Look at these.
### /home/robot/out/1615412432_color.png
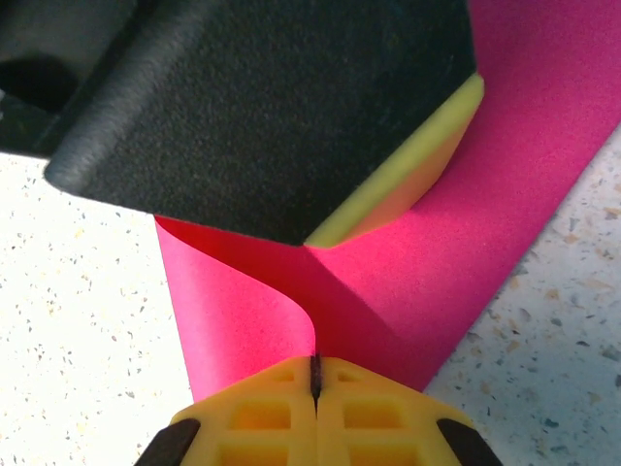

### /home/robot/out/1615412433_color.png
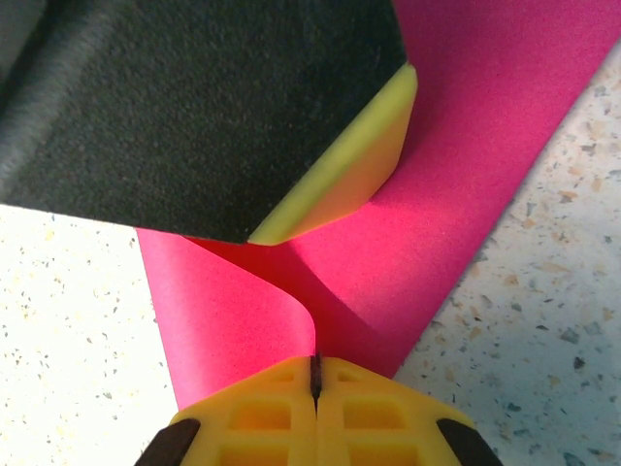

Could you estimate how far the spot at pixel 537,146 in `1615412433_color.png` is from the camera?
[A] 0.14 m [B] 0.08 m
B
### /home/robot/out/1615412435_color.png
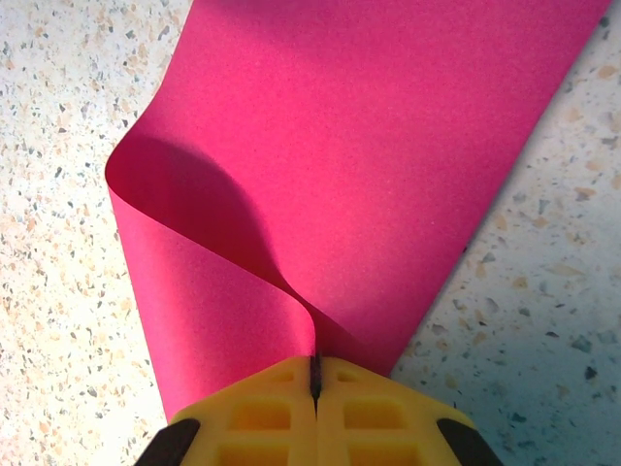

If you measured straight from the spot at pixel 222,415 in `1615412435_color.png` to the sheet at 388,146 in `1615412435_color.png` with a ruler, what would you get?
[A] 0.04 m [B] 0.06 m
B
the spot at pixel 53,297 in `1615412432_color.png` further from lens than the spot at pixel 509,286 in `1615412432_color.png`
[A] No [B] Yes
B
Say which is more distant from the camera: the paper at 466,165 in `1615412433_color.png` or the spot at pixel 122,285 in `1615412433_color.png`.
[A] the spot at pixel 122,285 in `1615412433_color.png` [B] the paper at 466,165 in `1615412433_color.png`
A
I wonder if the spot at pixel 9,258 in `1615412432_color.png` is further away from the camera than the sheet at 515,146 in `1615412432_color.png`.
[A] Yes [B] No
A
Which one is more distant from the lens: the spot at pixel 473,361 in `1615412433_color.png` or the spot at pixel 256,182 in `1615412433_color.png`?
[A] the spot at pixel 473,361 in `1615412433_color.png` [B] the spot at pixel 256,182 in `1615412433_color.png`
A
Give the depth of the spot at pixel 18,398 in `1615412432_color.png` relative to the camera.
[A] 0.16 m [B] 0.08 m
A
